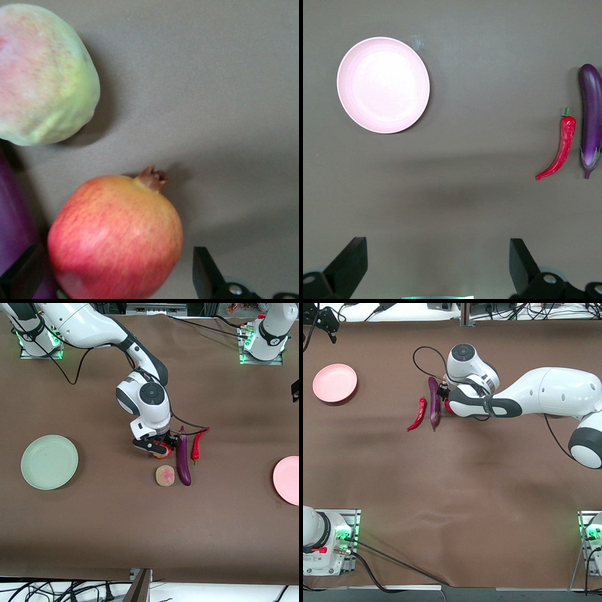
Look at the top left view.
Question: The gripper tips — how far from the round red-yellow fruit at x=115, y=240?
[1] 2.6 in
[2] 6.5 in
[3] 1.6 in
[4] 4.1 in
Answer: [3] 1.6 in

